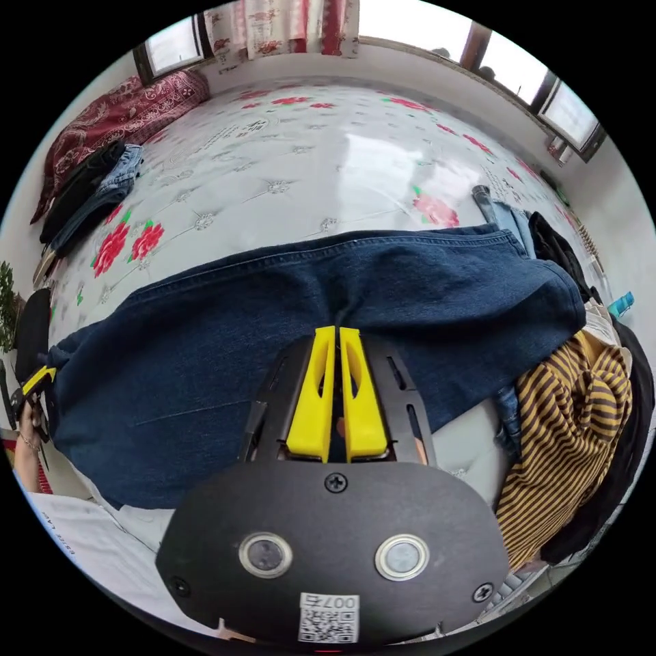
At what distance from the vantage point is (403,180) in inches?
9.91

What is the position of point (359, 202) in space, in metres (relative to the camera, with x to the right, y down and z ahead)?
(0.043, -0.185, 0.231)

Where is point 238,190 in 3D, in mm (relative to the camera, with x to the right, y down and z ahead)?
(-144, -227, 234)

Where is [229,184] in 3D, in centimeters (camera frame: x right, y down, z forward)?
(-16.8, -25.1, 23.8)

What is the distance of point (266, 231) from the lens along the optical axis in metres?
0.214

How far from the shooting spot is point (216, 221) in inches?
8.62

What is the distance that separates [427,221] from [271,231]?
222mm

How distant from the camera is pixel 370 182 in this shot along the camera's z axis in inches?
9.62

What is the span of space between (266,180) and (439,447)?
0.434 m

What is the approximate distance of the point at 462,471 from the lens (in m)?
0.158

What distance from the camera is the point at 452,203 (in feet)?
0.817

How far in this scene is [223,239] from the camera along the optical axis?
0.212 meters

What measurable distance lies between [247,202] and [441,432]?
38.9 cm

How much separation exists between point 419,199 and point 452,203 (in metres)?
0.074

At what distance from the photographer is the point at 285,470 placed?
0.047 m

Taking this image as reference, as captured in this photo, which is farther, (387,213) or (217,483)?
(387,213)

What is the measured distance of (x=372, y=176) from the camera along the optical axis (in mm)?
249

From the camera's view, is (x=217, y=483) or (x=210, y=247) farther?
(x=210, y=247)

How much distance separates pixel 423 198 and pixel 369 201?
0.101m

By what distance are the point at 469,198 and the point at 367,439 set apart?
45.1 cm
